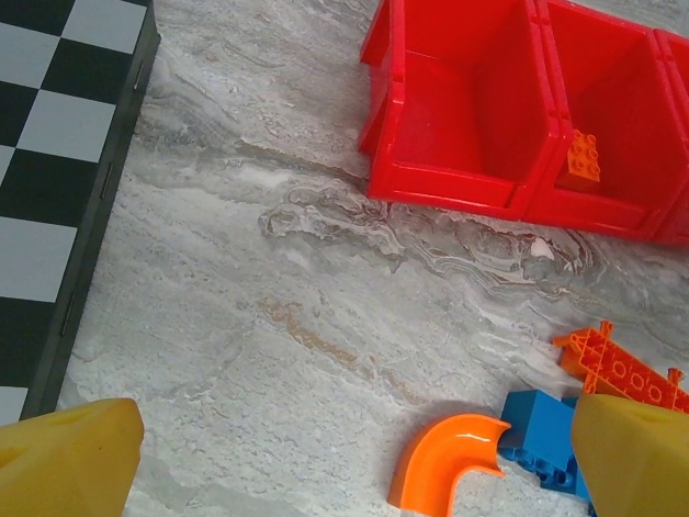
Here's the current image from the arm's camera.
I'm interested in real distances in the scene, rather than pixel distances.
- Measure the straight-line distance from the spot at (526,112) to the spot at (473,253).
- 10.9 cm
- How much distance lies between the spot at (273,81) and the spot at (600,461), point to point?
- 32.7 cm
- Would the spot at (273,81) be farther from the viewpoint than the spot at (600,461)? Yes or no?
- yes
